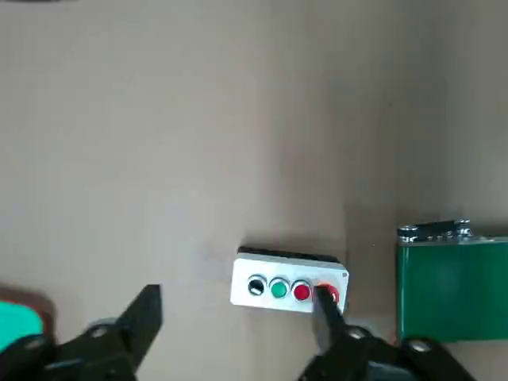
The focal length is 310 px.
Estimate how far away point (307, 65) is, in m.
0.488
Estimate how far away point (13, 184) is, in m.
0.509
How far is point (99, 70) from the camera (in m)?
0.490
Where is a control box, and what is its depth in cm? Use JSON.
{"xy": [290, 286], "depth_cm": 45.3}
